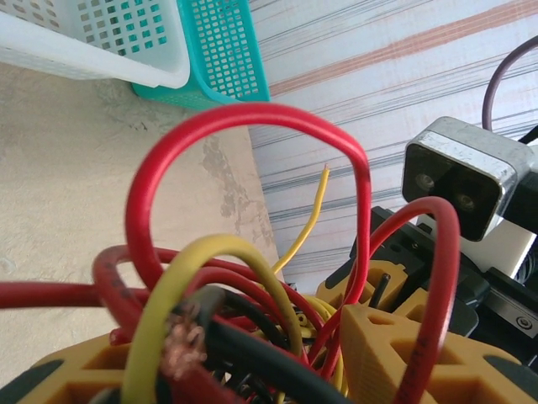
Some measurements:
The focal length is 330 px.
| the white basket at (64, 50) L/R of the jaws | Left. |
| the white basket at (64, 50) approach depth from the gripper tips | 13.2 centimetres. |
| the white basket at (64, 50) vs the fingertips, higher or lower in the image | Higher. |
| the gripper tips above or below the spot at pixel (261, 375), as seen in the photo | Above. |
